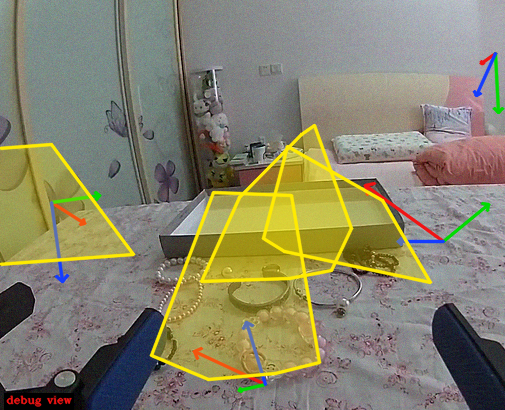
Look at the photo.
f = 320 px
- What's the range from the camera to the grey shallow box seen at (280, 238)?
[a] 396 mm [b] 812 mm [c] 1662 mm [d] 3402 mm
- [a]
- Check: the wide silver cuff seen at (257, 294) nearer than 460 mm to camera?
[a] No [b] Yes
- [b]
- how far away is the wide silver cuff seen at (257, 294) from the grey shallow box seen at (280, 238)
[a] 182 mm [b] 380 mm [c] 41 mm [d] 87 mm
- [d]
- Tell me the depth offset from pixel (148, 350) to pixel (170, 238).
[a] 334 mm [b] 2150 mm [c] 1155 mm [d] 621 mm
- [a]
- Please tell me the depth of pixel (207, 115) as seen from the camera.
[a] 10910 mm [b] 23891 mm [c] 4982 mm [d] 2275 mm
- [d]
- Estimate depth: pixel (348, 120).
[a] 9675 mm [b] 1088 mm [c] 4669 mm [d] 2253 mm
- [d]
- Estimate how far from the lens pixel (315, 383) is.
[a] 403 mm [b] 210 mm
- [b]
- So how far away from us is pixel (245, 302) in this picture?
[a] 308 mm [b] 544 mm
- [a]
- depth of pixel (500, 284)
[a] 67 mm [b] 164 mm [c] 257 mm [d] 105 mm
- [c]
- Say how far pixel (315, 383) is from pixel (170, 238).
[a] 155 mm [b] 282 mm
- [b]
